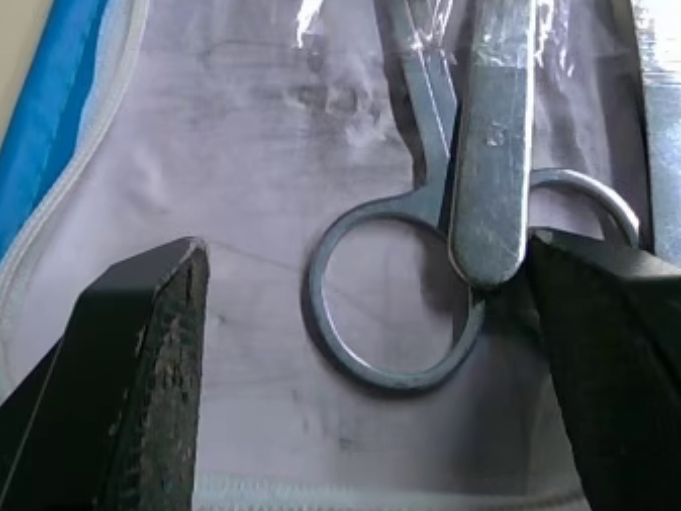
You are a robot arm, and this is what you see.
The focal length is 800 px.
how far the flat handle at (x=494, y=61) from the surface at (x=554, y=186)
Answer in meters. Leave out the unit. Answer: 0.020
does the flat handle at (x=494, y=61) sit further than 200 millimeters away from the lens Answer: No.
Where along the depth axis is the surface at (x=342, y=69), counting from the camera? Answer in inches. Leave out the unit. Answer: 4.6
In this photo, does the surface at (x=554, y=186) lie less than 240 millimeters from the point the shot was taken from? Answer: Yes.
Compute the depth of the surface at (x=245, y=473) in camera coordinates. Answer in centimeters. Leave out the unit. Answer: 10.2
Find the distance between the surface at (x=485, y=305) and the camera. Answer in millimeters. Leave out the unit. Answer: 105
